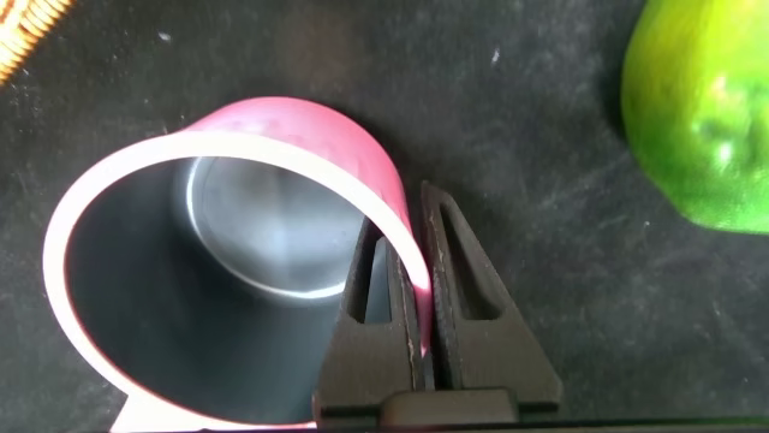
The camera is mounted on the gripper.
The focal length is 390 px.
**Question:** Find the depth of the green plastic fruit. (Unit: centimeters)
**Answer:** 8.9

